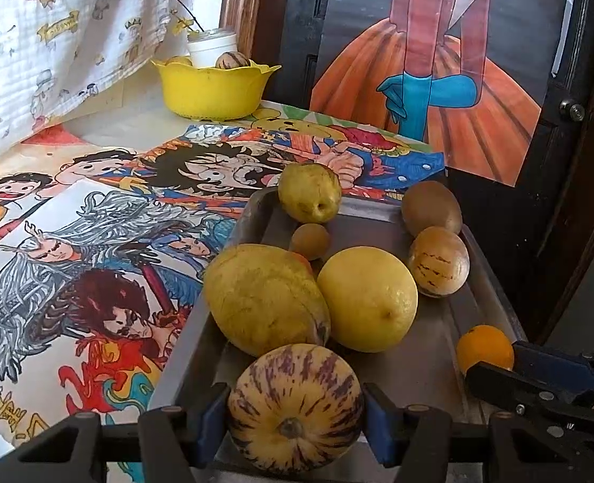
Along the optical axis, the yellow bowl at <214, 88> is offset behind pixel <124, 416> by 0.435 m.
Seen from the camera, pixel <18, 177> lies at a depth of 0.365 m.
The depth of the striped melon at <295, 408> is 0.112 m.
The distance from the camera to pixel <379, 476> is 0.142 m.
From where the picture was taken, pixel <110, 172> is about 0.389 m away.
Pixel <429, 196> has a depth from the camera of 0.332 m.
